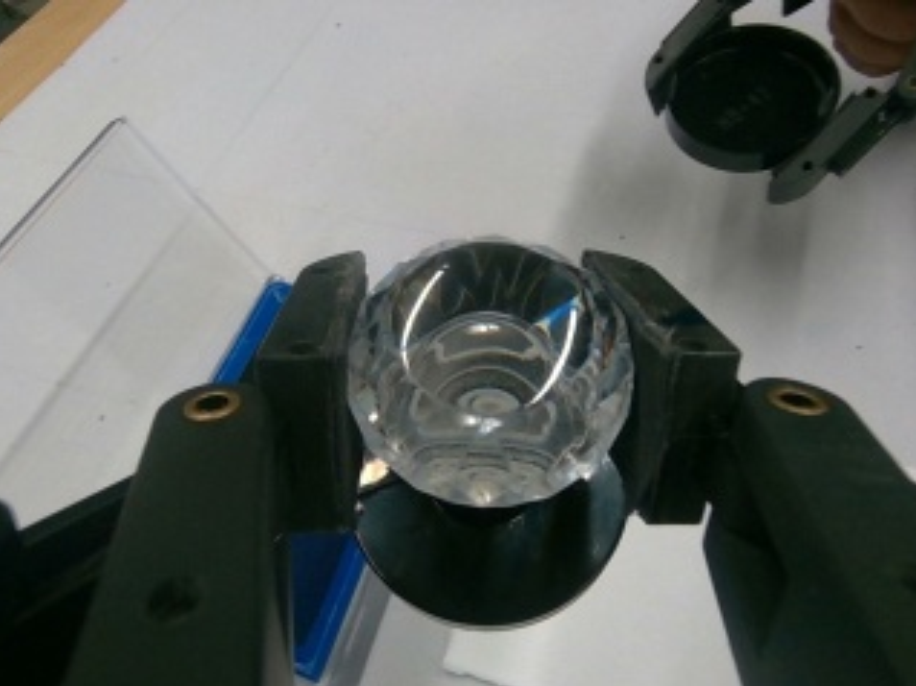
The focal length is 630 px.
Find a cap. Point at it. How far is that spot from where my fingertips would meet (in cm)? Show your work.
Where the fingertips would meet: at (469, 319), depth ≈ 10.8 cm
Cap: at (747, 96), depth ≈ 21.2 cm
Forward = object depth - fingertip depth = 21.2 - 10.8 = 10.4 cm
Right of the fingertips ≈ 10.0 cm
Down from the fingertips ≈ -8.1 cm
Distance = √(forward² + right² + down²) = √(10.4² + 10.0² + (-8.1)²) = 16.5 cm
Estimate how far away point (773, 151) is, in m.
0.202
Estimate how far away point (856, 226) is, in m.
0.274
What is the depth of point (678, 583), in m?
0.203
